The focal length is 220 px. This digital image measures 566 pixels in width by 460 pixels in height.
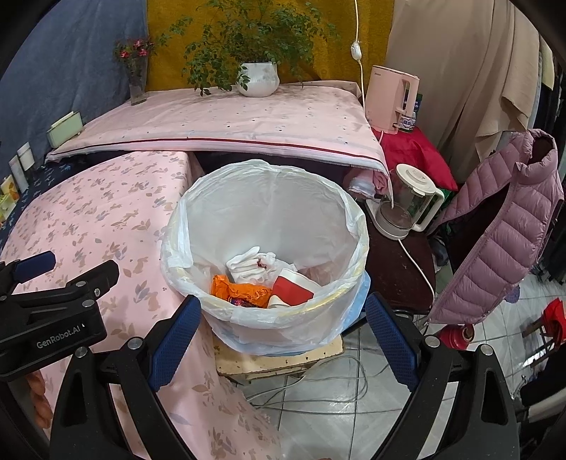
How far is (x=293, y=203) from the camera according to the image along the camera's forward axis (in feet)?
1.21

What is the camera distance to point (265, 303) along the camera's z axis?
1.200ft

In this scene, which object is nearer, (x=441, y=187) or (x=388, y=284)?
(x=388, y=284)

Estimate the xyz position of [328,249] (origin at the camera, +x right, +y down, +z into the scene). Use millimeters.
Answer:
(73, 18, 355)

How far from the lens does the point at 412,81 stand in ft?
1.55

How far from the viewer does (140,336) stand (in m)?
0.17

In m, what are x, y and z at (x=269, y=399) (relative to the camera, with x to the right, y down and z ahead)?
(-0.060, 0.635, 0.690)

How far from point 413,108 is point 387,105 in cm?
8.9

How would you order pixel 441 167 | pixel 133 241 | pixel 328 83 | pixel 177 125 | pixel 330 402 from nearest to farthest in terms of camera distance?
pixel 133 241 → pixel 177 125 → pixel 441 167 → pixel 330 402 → pixel 328 83

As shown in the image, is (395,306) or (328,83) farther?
(328,83)

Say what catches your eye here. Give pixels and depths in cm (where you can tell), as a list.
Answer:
- kettle (406, 209): 59.0 cm
- orange wrapper (240, 291): 34.7 cm
- purple jacket (502, 226)
- red cup (291, 289): 35.3 cm
- bin (263, 247): 43.5 cm
- potted plant (256, 78): 60.5 cm

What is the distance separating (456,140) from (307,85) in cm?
73.3

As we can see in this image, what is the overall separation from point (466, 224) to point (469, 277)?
0.21 meters

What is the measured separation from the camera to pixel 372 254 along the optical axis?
60.3cm

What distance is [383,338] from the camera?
0.09 metres

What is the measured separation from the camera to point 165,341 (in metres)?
0.07

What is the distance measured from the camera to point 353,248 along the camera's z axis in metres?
0.27

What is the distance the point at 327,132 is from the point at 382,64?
56.1 centimetres
